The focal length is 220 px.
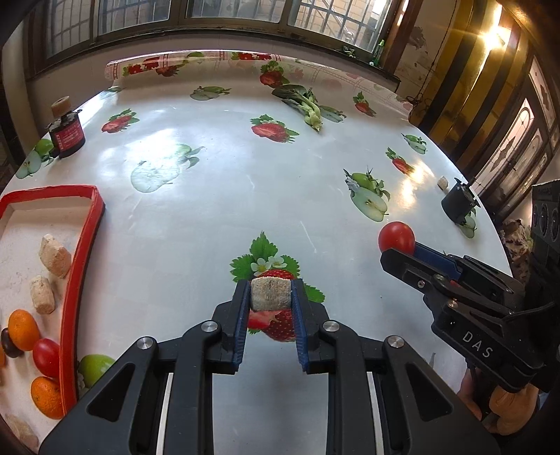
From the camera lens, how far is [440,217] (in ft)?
0.951

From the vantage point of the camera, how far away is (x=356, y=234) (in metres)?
0.222

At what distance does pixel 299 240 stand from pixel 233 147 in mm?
155

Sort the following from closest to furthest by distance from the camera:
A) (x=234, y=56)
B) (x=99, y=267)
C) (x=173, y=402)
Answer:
1. (x=173, y=402)
2. (x=99, y=267)
3. (x=234, y=56)

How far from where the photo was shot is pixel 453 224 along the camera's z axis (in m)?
0.291

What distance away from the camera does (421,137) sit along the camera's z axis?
471 millimetres

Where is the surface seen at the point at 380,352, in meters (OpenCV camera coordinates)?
(0.041, 0.046, 0.062)

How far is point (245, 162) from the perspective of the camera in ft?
0.830

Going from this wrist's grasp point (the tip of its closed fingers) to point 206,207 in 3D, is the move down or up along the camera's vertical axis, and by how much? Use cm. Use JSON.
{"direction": "up", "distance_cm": 5.7}

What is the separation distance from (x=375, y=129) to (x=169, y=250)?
501 millimetres

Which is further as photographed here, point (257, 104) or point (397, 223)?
point (257, 104)

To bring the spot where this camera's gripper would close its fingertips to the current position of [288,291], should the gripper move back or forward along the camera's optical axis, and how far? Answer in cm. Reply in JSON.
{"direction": "back", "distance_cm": 2.1}

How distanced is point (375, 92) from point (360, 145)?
1.007 feet

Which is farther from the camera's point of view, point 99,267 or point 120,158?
point 120,158

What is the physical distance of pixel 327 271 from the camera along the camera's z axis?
0.189 meters

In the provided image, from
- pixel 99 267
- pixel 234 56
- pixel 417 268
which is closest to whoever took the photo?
pixel 417 268

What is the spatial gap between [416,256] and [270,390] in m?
0.155

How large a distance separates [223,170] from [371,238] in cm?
18.5

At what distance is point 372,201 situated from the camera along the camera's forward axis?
0.263 meters

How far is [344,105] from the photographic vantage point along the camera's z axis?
472mm

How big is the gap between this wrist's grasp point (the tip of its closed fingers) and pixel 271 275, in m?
0.046

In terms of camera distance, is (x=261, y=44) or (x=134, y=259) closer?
(x=134, y=259)

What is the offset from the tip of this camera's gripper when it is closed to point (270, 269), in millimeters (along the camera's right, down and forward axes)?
(2, -1, 49)

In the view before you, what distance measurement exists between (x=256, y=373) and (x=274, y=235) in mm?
121

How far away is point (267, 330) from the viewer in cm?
14.9

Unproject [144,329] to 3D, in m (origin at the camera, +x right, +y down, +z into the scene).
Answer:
(-0.093, 0.074, 0.128)

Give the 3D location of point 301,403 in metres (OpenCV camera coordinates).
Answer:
(0.024, 0.127, 0.119)
